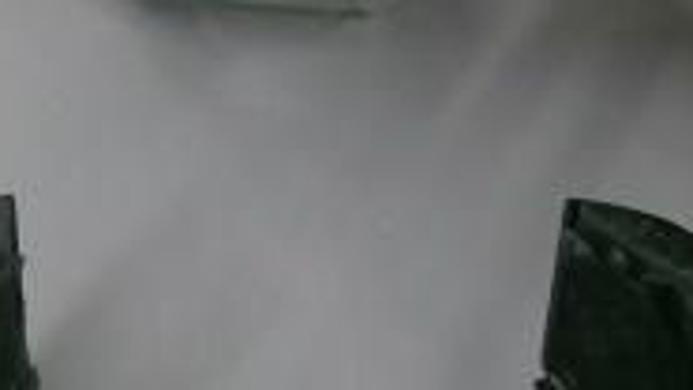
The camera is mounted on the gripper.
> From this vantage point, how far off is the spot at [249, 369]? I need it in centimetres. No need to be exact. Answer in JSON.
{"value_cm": 14}
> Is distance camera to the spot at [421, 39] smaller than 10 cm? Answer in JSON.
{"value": false}
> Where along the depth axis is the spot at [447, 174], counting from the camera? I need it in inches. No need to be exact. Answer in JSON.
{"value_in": 7}
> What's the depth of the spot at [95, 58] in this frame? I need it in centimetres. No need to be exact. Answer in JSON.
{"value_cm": 16}
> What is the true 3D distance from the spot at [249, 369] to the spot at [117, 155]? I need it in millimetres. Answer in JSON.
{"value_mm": 47}
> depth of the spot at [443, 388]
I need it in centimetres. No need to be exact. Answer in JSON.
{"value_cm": 16}
